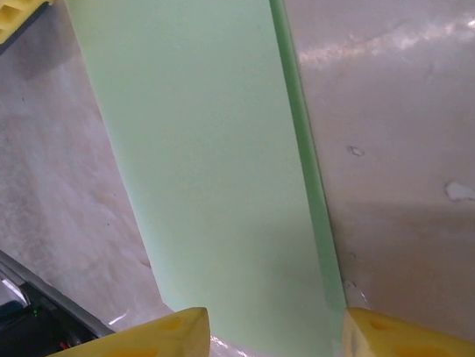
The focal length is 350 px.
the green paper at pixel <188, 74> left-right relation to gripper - left
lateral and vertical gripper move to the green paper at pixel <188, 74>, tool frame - left: 3cm / up: 6cm
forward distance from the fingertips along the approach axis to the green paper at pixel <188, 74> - 4cm
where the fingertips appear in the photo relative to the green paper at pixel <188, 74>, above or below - below
